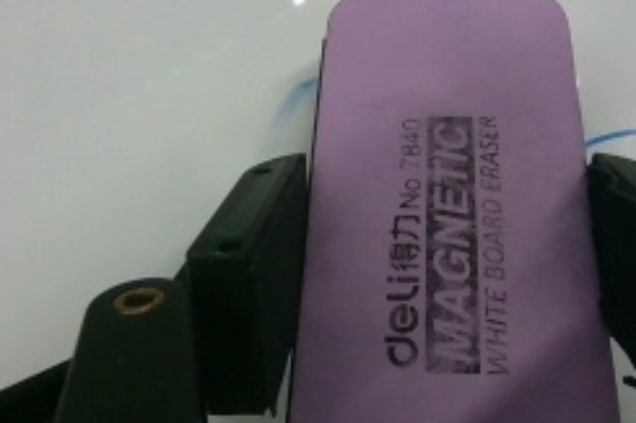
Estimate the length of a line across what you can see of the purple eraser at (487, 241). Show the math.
Actual span ≈ 4.3 cm
Opposite edges: (310, 241), (590, 241)
Apparent span = 590 - 310 = 280 px
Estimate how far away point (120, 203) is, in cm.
13.4
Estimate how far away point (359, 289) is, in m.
0.084
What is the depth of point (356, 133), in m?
0.094
